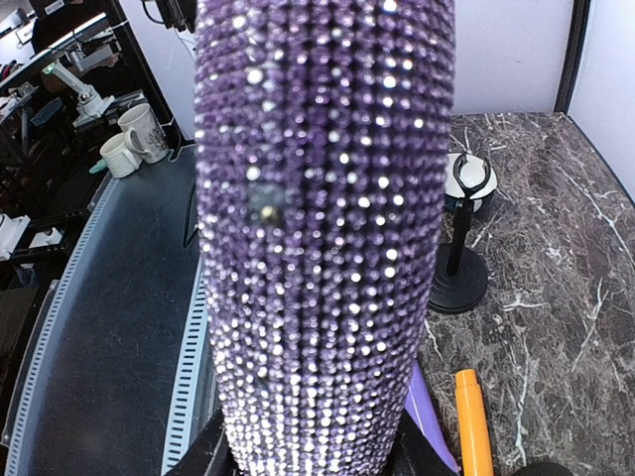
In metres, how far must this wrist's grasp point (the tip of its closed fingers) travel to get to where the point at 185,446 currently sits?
0.40

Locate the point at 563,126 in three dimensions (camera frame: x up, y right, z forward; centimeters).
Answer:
(26.6, 60.1, 61.7)

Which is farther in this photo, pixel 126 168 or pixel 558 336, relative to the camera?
pixel 126 168

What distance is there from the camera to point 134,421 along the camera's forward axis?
40.5 centimetres

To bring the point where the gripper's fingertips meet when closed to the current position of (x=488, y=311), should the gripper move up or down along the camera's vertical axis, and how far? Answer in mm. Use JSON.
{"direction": "down", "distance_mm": 48}

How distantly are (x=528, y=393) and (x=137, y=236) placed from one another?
0.73m

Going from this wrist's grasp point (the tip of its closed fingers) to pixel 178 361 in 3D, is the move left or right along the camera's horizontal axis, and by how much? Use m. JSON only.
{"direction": "left", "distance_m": 0.193}

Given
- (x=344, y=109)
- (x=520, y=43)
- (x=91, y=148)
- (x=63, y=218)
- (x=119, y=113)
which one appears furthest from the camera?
(x=91, y=148)

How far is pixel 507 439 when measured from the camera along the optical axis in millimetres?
308

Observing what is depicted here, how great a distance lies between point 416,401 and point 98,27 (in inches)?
39.69

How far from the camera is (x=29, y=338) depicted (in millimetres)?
534

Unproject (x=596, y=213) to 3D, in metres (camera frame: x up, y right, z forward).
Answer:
(0.046, 0.522, 0.462)

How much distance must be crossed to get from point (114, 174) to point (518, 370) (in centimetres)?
96.1

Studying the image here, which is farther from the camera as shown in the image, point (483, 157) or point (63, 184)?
point (63, 184)

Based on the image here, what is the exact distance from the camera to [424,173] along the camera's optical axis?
4.9cm

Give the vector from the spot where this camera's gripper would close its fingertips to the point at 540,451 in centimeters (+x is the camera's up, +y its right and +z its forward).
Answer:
(-20.3, 27.7, 19.2)

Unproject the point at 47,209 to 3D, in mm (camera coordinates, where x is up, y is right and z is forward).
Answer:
(246, -2201, 2280)

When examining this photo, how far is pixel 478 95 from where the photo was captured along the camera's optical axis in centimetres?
71.0

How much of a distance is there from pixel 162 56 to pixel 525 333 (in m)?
0.87

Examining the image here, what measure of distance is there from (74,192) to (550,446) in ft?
10.04

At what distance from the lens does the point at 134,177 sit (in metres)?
0.79

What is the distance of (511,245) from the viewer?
1.537 feet

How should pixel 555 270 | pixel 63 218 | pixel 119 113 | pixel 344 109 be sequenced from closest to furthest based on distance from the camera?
1. pixel 344 109
2. pixel 555 270
3. pixel 63 218
4. pixel 119 113

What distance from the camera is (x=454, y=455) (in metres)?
0.32

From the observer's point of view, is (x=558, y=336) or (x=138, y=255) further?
(x=138, y=255)

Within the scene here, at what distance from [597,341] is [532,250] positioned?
178 millimetres

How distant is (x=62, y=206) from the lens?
2.23 m
